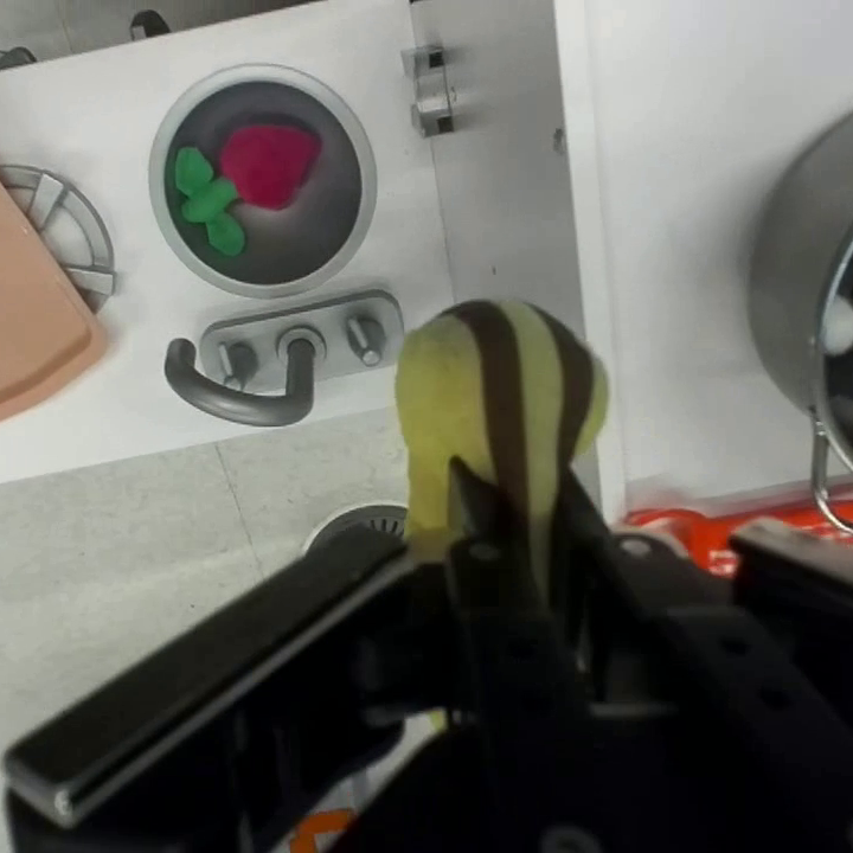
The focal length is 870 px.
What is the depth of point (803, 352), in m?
0.231
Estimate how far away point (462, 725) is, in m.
0.095
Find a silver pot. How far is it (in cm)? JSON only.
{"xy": [797, 271], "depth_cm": 23.4}
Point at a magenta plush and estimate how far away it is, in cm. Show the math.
Pixel: (270, 165)
Edge pixels: (189, 222), (286, 126)
Span in pixels = √((286 - 189)² + (222 - 126)²) = 136 px
Physical span ≈ 10.1 cm
Distance from the camera = focal length × physical span / span in pixels = 870 × 10.1 / 136 = 64.6 cm
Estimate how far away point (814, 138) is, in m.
0.259
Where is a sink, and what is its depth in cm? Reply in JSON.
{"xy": [325, 236], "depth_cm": 65.9}
